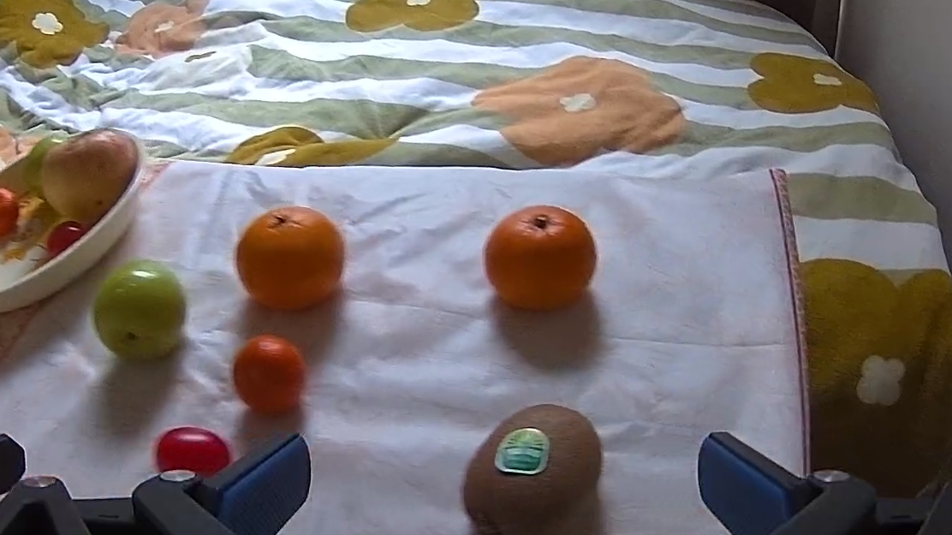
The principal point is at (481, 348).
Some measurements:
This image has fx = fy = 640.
**Question:** Where would the green apple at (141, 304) be in the camera's coordinate system (x right, y down, z forward)? Give x, y, z in meters.
**Answer:** (-0.180, 0.009, 0.286)

**Question:** How many meters is the tangerine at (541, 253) from the camera along each axis? The axes are x right, y down, z forward; give signed x, y, z.
**Answer:** (0.021, -0.016, 0.309)

**Question:** Relative to the camera, where is the brown kiwi? Axes are x right, y down, z forward; units are meters.
**Answer:** (0.003, 0.079, 0.221)

